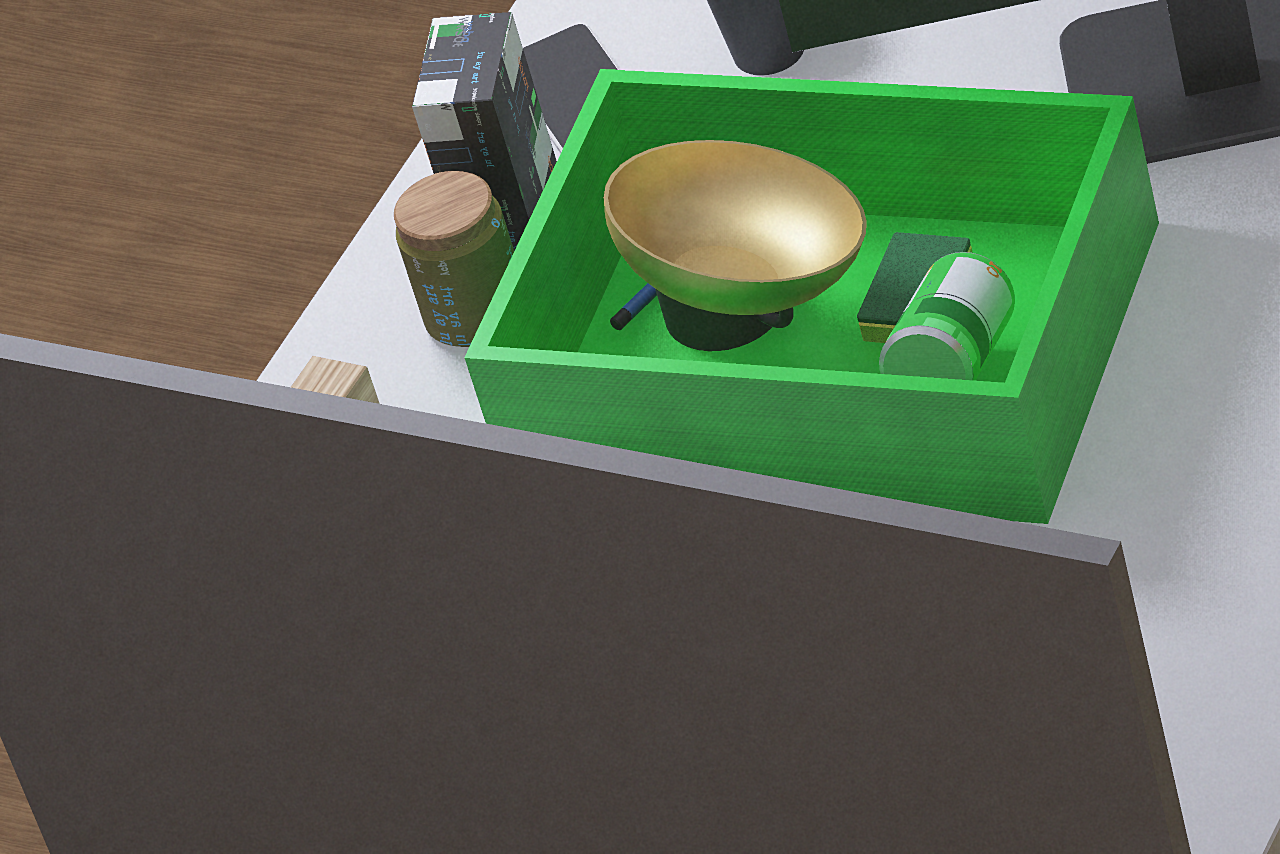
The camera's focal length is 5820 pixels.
(1) Camera-to-jar located at x=452, y=251 range? Measure in m.
Solution: 4.12 m
(2) Is the separation between the can located at x=951, y=320 and the camera under 7 m? (yes/no)
Solution: Yes
(3) What's the spatial distance between the jar located at x=452, y=251 and the bowl located at x=733, y=225? Measure in m.
Solution: 0.20 m
(4) How much is the distance from the can located at x=951, y=320 to the box located at x=484, y=112? Measure in m.
Solution: 0.41 m
(5) Say the depth of the bowl located at x=733, y=225. Measure in m.
Solution: 4.09 m
(6) please estimate depth for the box located at x=484, y=112
Measure in m.
Solution: 4.15 m
(7) What distance separates pixel x=490, y=260 from the camera? Measure in m.
Solution: 4.14 m
